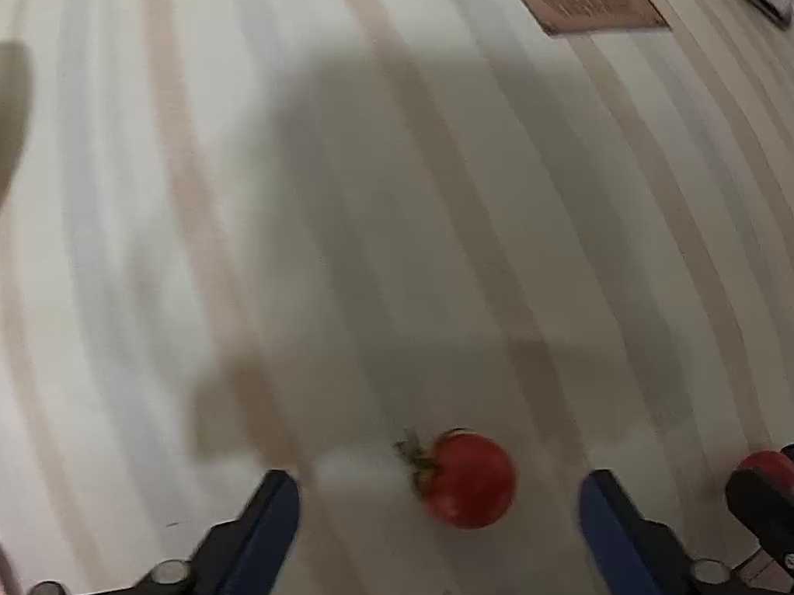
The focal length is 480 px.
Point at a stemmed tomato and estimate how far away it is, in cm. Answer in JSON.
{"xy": [467, 478], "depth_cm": 12.4}
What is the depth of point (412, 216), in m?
0.145
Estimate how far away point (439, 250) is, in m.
0.146
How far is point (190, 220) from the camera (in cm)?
13.6
